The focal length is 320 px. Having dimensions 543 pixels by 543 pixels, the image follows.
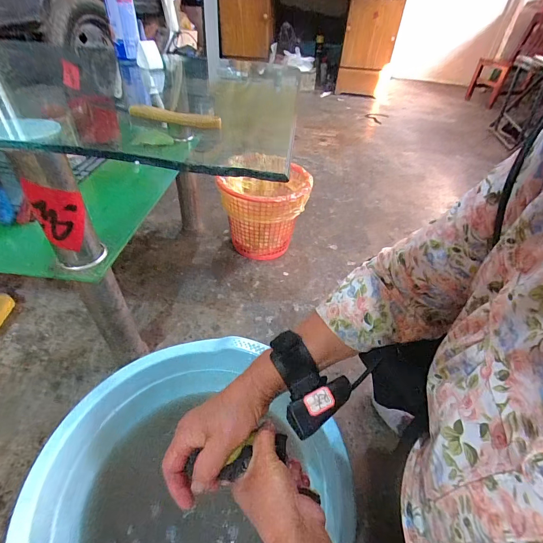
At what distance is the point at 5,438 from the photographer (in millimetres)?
535

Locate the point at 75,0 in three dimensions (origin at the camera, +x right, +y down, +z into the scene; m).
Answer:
(-0.824, -1.138, 1.326)

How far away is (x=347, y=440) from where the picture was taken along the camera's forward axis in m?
0.57

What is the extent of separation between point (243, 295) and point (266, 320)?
10.4 cm

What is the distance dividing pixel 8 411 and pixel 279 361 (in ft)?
1.86

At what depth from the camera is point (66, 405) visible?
580mm

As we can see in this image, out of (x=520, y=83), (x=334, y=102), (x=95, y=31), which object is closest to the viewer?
(x=95, y=31)

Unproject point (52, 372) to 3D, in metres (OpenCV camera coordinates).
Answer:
(-0.435, 0.201, 0.627)

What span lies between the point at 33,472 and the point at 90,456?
0.09m

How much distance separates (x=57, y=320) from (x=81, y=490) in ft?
1.41

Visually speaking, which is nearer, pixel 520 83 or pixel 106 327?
pixel 106 327

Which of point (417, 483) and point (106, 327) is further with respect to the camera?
point (106, 327)

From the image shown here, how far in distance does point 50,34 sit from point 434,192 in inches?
64.47

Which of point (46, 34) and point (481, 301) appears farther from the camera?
point (46, 34)

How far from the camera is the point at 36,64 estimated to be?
125.7 cm

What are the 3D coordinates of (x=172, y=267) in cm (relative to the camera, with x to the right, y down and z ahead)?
(-27.8, -1.2, 88.8)

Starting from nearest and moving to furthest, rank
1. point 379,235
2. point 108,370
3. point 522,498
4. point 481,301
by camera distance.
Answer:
point 522,498
point 481,301
point 108,370
point 379,235

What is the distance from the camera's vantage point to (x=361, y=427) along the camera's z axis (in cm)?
58.5

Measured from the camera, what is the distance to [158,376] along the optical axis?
497 millimetres

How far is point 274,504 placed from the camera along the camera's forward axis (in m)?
0.25

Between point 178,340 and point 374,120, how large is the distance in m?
2.12

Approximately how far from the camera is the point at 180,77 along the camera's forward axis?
2.16 meters

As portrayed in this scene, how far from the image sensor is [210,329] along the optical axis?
727 mm
